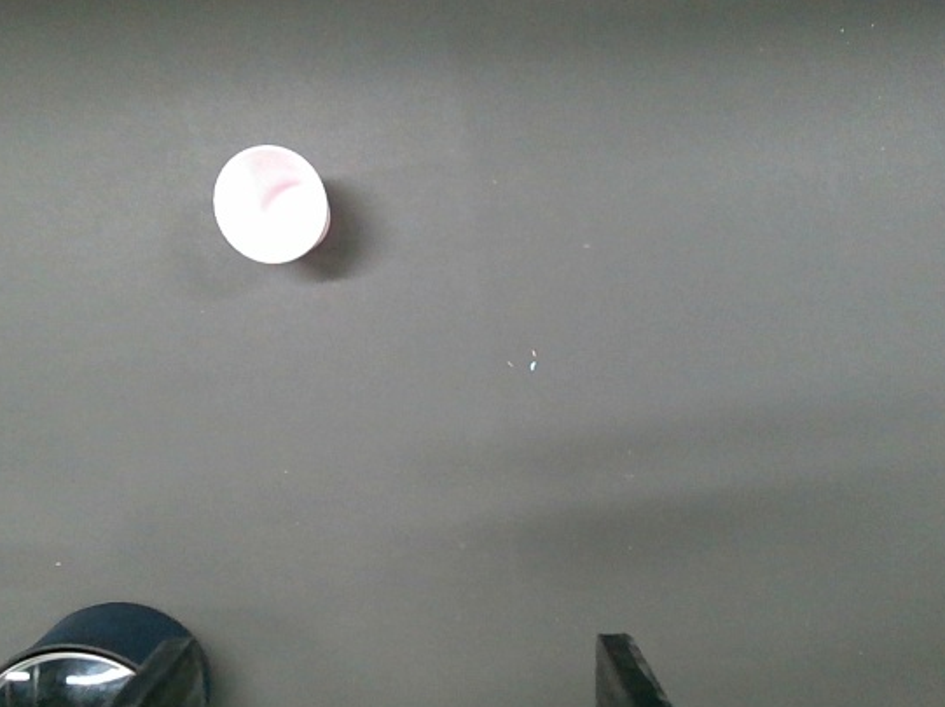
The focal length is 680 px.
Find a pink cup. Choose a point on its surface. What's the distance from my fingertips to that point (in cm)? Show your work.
Where the fingertips would meet: at (401, 680), depth: about 16.4 cm
Pink cup: at (271, 205), depth: about 48.5 cm
Ahead = object depth - fingertip depth = 48.5 - 16.4 = 32.1 cm
Right of the fingertips: about -11.3 cm
Down from the fingertips: about -22.0 cm
Distance = sqrt(ahead^2 + right^2 + down^2) = sqrt(32.1^2 + (-11.3)^2 + (-22.0)^2) = 40.5 cm
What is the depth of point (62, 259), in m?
0.54
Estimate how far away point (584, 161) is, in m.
0.53
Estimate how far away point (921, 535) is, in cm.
59.4
